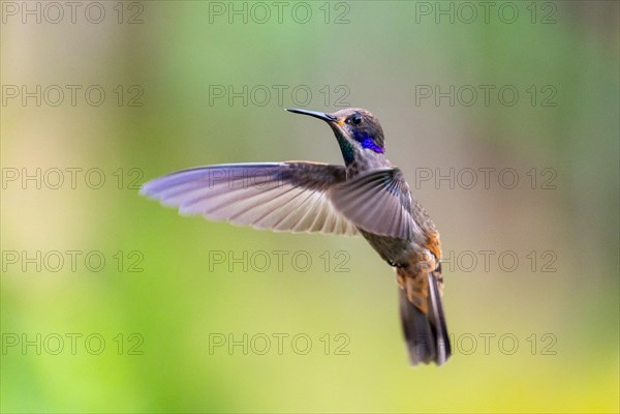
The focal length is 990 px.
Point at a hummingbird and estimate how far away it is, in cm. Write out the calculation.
Position in the image: (333, 213)
Opposite edges: (172, 173), (441, 275)
Apparent size = √((441 − 172)² + (275 − 173)²) = 288 px
Real size ≈ 10.4 cm
Distance from the camera = focal length × real size ÷ apparent size = 990 × 10.4 ÷ 288 = 35.8 cm
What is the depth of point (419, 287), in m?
0.366
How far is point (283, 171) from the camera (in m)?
0.372
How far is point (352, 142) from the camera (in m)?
0.338
